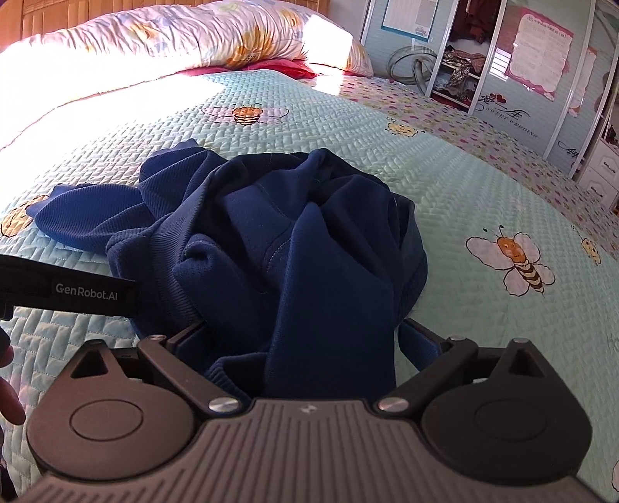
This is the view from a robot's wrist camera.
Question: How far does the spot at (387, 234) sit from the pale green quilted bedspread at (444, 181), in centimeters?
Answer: approx. 32.6 cm

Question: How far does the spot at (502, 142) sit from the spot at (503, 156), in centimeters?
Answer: approx. 24.1 cm

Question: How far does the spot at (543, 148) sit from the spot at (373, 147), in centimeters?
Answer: approx. 191.8 cm

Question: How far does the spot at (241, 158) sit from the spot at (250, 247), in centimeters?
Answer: approx. 11.1 cm

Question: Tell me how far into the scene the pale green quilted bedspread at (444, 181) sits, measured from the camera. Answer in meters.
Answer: approx. 0.462 m

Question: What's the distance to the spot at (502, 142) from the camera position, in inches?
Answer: approx. 35.4 in

